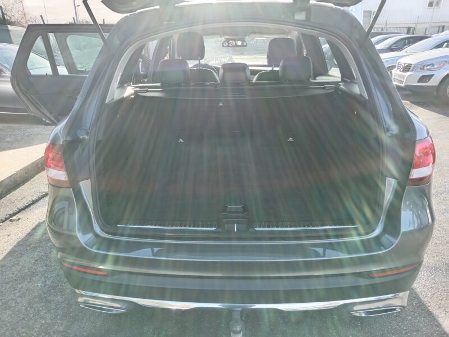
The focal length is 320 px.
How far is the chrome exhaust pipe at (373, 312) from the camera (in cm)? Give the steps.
Edges: (350, 314), (403, 308)
True size ≈ 24.1 cm
Apparent size = √((403 − 350)² + (314 − 308)²) = 53 px
Distance = focal length × true size / apparent size = 320 × 24.1 / 53 = 145.5 cm
